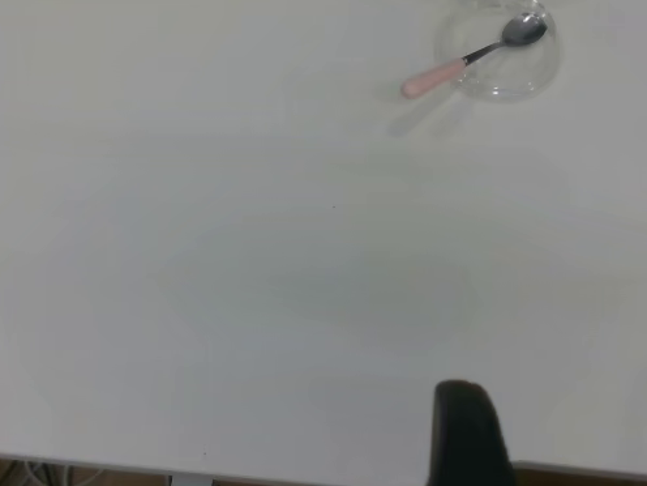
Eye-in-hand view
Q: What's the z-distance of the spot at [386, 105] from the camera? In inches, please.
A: 22.1 inches
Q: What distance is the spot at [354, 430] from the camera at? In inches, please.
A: 18.3 inches
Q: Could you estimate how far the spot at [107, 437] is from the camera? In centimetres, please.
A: 46.5 centimetres
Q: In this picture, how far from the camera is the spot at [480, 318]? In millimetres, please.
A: 491 millimetres
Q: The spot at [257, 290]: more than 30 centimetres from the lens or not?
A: yep
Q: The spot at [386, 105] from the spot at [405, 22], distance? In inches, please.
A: 2.9 inches
